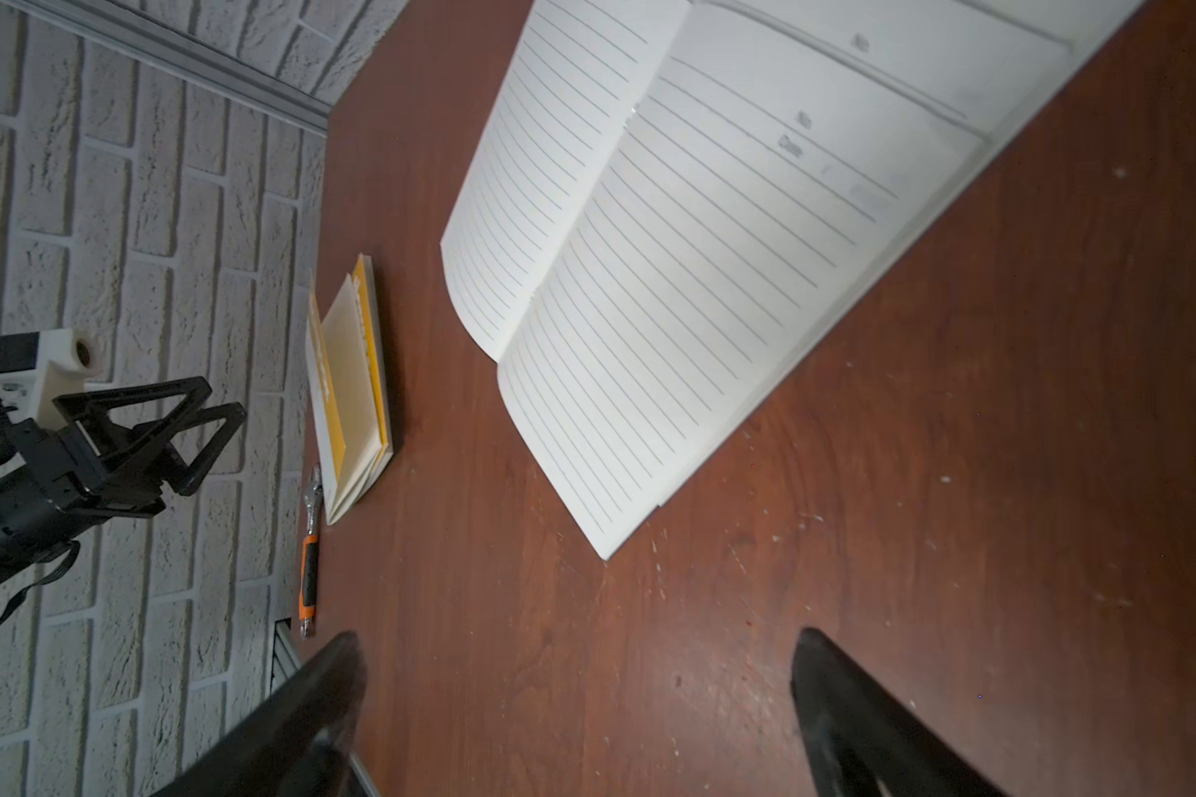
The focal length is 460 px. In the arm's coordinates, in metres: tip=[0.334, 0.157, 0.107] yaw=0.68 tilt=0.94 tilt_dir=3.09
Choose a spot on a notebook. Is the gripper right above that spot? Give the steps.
Notebook: pixel (692, 282)
Going straight down, the gripper lands at: (779, 576)
Gap right in the picture ≈ -0.030 m
Gap up in the picture ≈ 0.106 m
Picture right, in the arm's axes = (cos(yaw), sin(yaw)) = (cos(0.68), sin(0.68)) = (0.778, 0.629)
Picture up, in the arm's axes = (-sin(yaw), cos(yaw)) = (-0.629, 0.778)
Move = gap right · picture right + gap up · picture up = -0.030 · (0.778, 0.629) + 0.106 · (-0.629, 0.778) = (-0.090, 0.064) m
Goal = tip + move = (0.334, 0.157) + (-0.090, 0.064) = (0.244, 0.221) m
Distance to move = √((-0.090)² + 0.064²) = 0.110 m
Lined up (within 0.02 m)? 0.110 ≥ 0.02, so no
